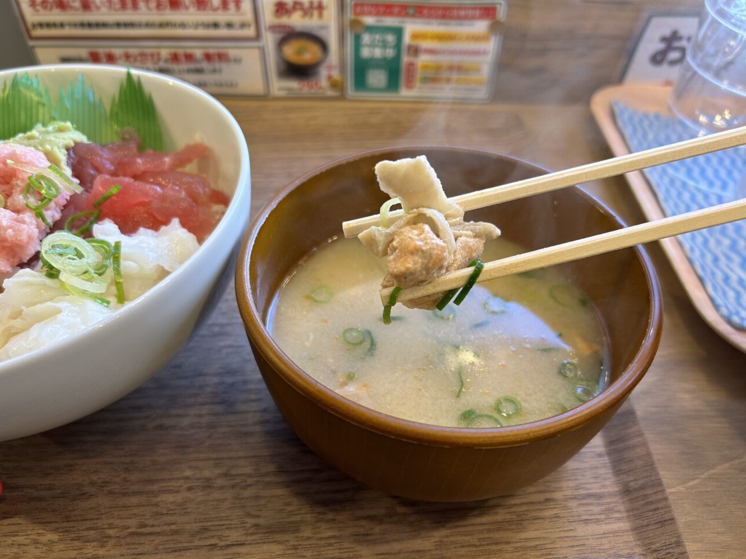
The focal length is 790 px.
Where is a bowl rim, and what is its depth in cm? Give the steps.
Position in the image: (420, 428)
Opposite edges: (238, 305), (641, 377)
Apparent size = sqrt((641 - 238)^2 + (377 - 305)^2) = 409 px
True size: about 10.8 cm
Distance = focal length * true size / apparent size = 790 * 10.8 / 409 = 20.9 cm
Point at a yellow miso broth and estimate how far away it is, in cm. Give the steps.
Position in the image: (446, 346)
Opposite edges: (270, 319), (604, 367)
Apparent size = sqrt((604 - 270)^2 + (367 - 319)^2) = 337 px
True size: about 11.5 cm
Distance = focal length * true size / apparent size = 790 * 11.5 / 337 = 27.0 cm
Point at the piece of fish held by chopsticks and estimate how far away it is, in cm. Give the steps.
Position in the image: (423, 229)
Opposite edges: (404, 159), (441, 298)
Apparent size = sqrt((441 - 404)^2 + (298 - 159)^2) = 144 px
True size: about 4.0 cm
Distance = focal length * true size / apparent size = 790 * 4.0 / 144 = 21.9 cm
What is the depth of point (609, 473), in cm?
25.3
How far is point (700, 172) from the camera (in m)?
0.357
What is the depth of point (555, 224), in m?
0.287
